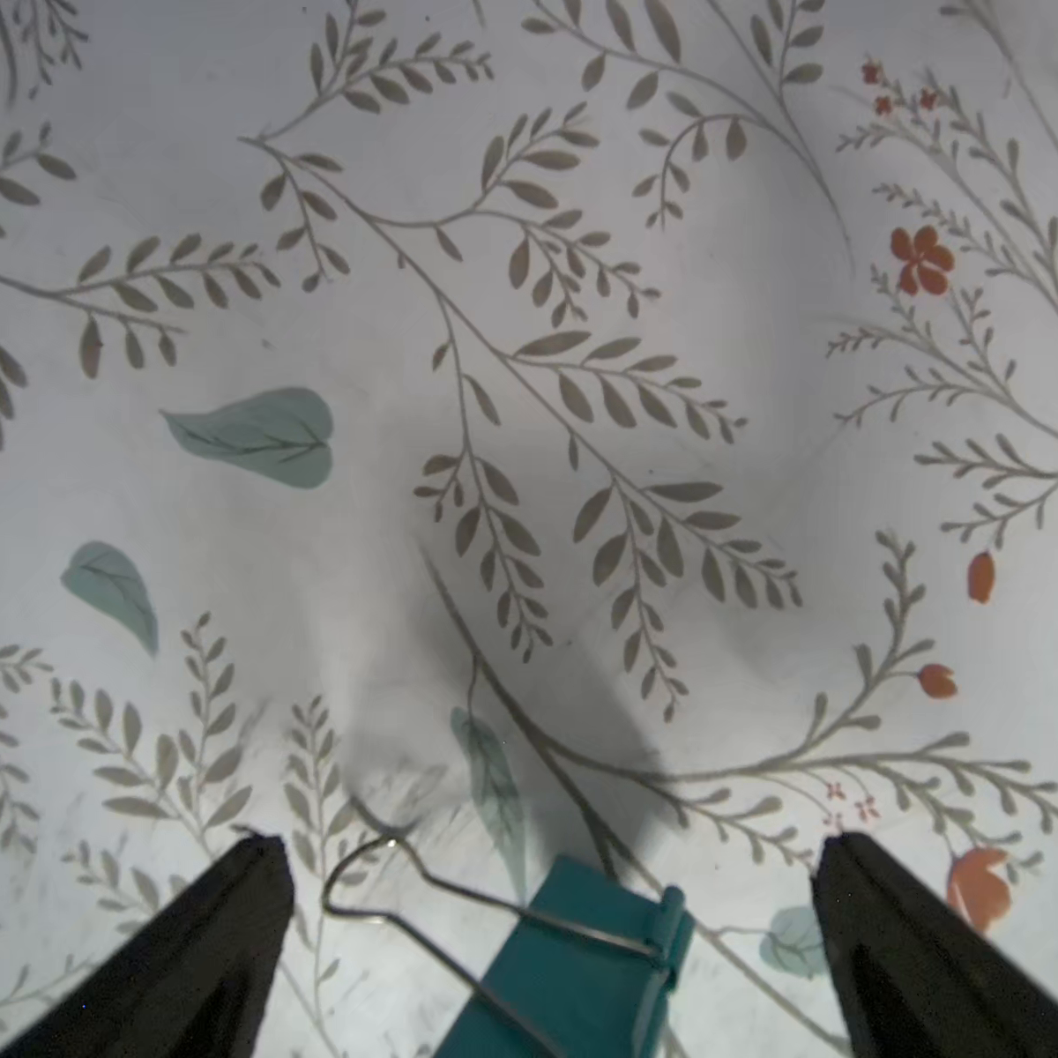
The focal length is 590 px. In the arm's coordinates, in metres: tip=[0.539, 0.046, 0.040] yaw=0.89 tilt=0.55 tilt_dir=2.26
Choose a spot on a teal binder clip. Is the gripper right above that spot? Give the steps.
Teal binder clip: pixel (572, 994)
Spot straight below the gripper: (531, 804)
Offset right in the image ≈ 0.003 m
Offset up in the image ≈ -0.017 m
Image right, in the arm's axes = (cos(yaw), sin(yaw)) = (cos(0.89), sin(0.89)) = (0.629, 0.777)
Image up, in the arm's axes = (-sin(yaw), cos(yaw)) = (-0.777, 0.629)
Move = offset right × image right + offset up × image up = 0.003 × (0.629, 0.777) + (-0.017) × (-0.777, 0.629) = (0.015, -0.008) m
Goal = tip + move = (0.539, 0.046) + (0.015, -0.008) = (0.554, 0.038) m
Distance to move = √(0.015² + (-0.008)²) = 0.017 m
Lined up (within 0.02 m)? 0.017 < 0.02, so yes
